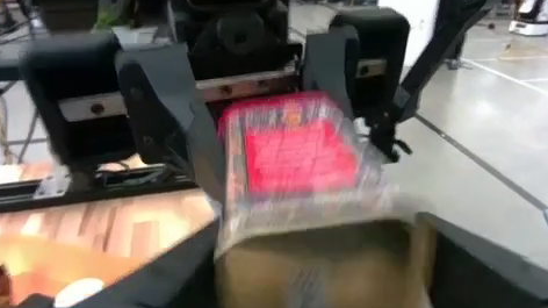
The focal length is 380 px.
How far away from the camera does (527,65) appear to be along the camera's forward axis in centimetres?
466.3

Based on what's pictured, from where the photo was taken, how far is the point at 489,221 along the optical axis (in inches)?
78.13

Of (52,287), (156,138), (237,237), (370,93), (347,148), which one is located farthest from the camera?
(52,287)

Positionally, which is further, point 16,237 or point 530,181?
point 530,181

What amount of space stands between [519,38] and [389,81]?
669.7 cm

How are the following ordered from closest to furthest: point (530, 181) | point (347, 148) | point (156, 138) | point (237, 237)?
point (237, 237)
point (347, 148)
point (156, 138)
point (530, 181)

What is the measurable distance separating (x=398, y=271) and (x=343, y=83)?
11.7 cm

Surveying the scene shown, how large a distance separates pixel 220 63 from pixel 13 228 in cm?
63.5

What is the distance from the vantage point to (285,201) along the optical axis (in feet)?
0.261

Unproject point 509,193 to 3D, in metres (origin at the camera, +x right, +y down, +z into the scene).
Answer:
(1.435, 0.241, 2.210)

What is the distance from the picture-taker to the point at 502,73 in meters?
4.372

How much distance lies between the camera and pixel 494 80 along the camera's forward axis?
13.462 ft

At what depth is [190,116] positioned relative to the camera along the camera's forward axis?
5.89 inches

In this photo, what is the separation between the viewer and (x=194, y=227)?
0.650 meters

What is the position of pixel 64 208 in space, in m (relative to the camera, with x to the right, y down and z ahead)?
(-0.379, 0.099, 0.692)

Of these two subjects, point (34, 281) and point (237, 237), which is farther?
point (34, 281)

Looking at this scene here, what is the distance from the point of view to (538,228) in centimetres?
192.5

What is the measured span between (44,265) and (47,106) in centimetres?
48.3

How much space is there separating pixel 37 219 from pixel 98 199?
0.100 metres

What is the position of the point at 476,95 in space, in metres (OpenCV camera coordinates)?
(2.043, -0.584, 3.692)

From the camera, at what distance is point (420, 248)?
0.261ft

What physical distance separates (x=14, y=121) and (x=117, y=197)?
2867mm

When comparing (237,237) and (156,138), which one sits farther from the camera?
(156,138)
